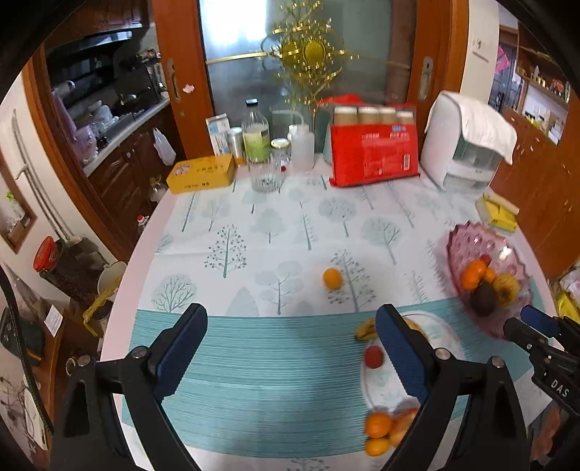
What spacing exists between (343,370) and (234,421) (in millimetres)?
177

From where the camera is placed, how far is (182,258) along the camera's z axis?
1.383 ft

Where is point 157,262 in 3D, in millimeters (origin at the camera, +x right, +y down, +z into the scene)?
(-280, 36, 416)

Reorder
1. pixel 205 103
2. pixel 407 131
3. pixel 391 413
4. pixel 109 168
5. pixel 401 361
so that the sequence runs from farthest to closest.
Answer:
pixel 109 168, pixel 205 103, pixel 407 131, pixel 391 413, pixel 401 361

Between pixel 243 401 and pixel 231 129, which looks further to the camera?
pixel 231 129

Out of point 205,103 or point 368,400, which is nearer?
point 368,400

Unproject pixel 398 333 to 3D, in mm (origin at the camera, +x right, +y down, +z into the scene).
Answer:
(49, 39, 86)

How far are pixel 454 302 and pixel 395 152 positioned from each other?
1.295 ft

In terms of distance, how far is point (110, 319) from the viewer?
329 millimetres

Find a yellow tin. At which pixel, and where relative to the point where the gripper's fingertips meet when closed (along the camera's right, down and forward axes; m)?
(201, 174), offset (-0.228, -0.222, 0.403)

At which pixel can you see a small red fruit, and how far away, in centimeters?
(373, 357), 26.9 centimeters

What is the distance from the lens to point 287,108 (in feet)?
1.904

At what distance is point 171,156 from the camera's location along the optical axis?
154.2cm

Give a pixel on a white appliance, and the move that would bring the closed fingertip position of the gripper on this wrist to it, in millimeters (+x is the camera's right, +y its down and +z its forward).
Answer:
(460, 145), offset (459, -302, 286)

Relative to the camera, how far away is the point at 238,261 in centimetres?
41.5

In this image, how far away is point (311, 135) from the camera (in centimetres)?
53.2

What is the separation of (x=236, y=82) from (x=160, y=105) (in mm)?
1457

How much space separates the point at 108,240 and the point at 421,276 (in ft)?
4.748

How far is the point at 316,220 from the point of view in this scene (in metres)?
0.477

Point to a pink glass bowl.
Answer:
(468,236)

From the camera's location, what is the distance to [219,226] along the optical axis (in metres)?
0.472

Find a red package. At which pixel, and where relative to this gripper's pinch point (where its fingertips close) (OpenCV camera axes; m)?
(373, 156), offset (0.211, -0.256, 0.361)
